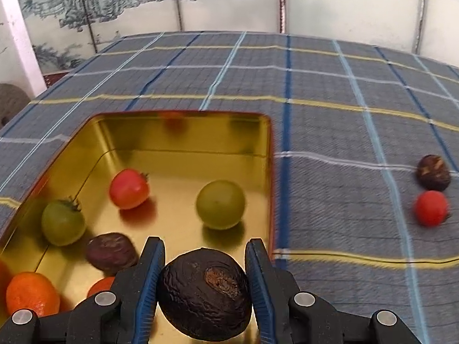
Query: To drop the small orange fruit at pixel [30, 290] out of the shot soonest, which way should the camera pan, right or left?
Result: right
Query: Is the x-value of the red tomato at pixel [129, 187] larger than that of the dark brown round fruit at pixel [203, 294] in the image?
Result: no
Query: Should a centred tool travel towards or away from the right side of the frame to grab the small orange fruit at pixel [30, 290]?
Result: away from
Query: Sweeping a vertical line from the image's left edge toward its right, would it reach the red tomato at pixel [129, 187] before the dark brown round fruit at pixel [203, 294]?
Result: yes
